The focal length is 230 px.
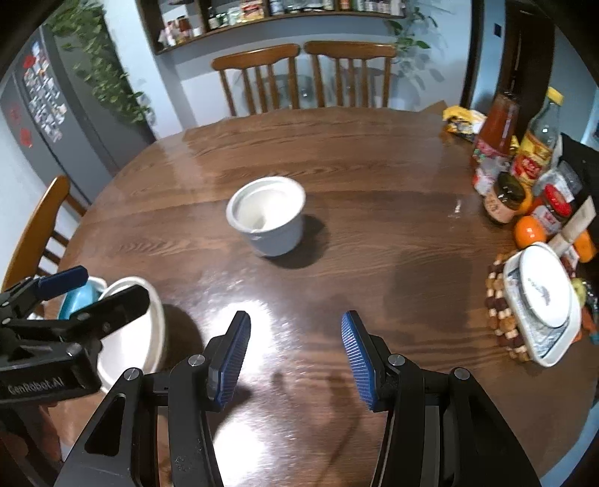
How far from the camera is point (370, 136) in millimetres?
398

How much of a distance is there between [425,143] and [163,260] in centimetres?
52.1

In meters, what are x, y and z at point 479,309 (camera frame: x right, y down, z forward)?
(0.217, 0.064, 0.206)

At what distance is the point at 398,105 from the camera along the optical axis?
42.47 inches

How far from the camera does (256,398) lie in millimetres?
196

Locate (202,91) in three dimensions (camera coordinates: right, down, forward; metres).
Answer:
(-0.581, -1.011, 1.066)

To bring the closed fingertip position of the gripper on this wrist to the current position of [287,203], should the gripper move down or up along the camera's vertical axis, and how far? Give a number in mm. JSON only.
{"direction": "up", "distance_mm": 97}

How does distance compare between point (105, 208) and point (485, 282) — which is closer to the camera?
point (485, 282)

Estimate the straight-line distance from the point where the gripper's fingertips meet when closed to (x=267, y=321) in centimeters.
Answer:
11.8

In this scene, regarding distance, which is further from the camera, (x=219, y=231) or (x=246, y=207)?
(x=219, y=231)

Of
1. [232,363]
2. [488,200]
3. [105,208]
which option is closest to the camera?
[232,363]

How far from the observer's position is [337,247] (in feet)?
0.904

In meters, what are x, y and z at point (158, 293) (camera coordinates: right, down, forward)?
(-0.188, 0.050, 0.271)

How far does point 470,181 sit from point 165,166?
2.086 ft

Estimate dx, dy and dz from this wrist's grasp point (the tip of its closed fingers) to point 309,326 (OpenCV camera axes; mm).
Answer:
(11, 36, 101)

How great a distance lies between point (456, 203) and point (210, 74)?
1414 millimetres

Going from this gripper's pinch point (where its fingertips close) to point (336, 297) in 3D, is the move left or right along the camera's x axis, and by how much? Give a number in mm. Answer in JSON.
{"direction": "right", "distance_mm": 41}

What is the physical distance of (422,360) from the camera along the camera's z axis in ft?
0.635

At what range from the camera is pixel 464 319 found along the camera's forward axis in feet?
0.675

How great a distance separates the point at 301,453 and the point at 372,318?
158 mm

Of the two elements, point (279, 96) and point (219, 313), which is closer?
point (219, 313)

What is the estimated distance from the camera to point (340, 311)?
234mm

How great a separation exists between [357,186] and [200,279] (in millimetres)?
256

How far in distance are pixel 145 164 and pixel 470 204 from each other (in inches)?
28.51

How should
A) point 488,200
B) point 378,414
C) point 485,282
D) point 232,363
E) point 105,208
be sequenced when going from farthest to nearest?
point 105,208 > point 488,200 > point 485,282 > point 378,414 > point 232,363

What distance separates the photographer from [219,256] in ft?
0.952

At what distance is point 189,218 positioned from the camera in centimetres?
33.7
